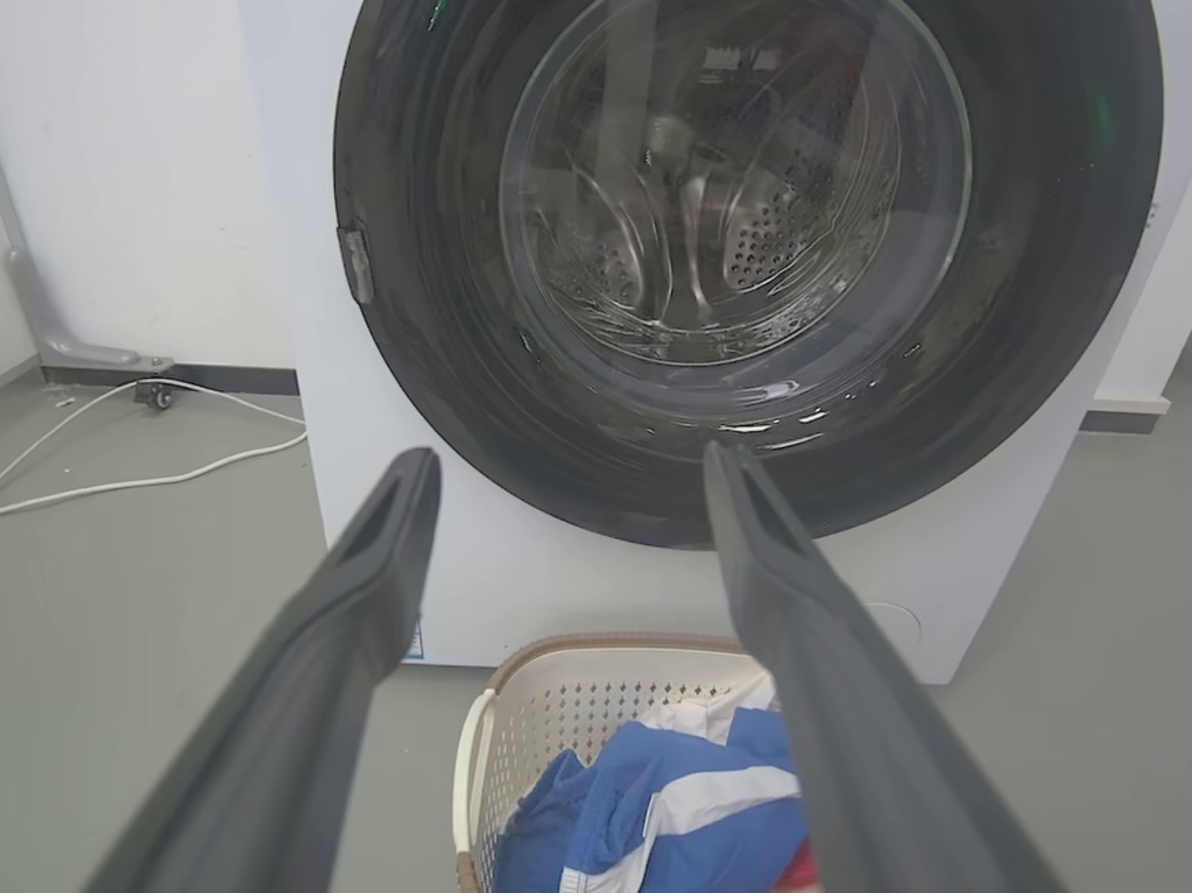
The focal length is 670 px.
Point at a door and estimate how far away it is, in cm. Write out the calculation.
Position in the image: (1064, 221)
Opposite edges: (338, 247), (1136, 247)
Span in pixels = 1136 - 338 = 798 px
Real span ≈ 48.7 cm
Distance = focal length * real span / span in pixels = 670 * 48.7 / 798 = 40.9 cm
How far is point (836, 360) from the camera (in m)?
0.510
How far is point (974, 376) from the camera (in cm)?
45.2
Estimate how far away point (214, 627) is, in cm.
72.1
